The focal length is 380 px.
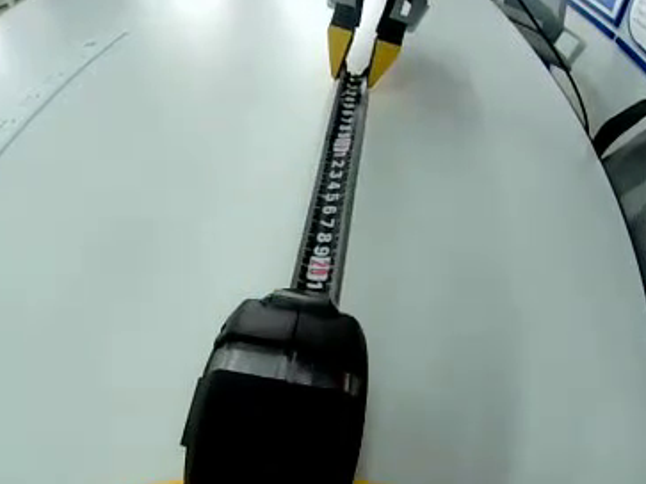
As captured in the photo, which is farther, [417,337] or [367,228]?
[367,228]

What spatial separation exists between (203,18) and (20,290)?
406 mm

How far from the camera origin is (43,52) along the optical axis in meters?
0.369

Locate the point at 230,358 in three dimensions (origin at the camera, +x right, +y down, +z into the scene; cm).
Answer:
(-2.1, 2.6, 8.0)

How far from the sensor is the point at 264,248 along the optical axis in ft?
0.681

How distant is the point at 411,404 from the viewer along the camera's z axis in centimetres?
16.7

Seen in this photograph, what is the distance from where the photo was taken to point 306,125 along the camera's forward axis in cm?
27.9

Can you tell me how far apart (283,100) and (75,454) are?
289 mm

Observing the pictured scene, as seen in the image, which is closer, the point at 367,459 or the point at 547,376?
the point at 367,459

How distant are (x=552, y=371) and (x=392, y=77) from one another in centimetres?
29.5

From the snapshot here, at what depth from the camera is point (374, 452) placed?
0.151 metres

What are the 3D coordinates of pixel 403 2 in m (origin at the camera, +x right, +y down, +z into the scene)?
(0.074, -0.206, 0.267)

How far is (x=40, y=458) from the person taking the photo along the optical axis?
12.0cm

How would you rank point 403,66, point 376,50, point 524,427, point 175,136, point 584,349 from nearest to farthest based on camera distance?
1. point 524,427
2. point 584,349
3. point 175,136
4. point 376,50
5. point 403,66

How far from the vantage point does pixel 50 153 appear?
0.241m

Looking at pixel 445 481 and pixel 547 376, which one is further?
pixel 547 376

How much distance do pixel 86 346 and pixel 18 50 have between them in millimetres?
558

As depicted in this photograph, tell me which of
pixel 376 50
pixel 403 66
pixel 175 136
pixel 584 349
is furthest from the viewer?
pixel 403 66

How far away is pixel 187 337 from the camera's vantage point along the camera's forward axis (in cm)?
17.1

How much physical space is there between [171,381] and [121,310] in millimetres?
50

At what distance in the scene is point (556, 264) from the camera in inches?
9.26

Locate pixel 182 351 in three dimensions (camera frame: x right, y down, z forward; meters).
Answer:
(-0.068, 0.052, 0.167)

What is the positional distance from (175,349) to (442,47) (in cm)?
46.9
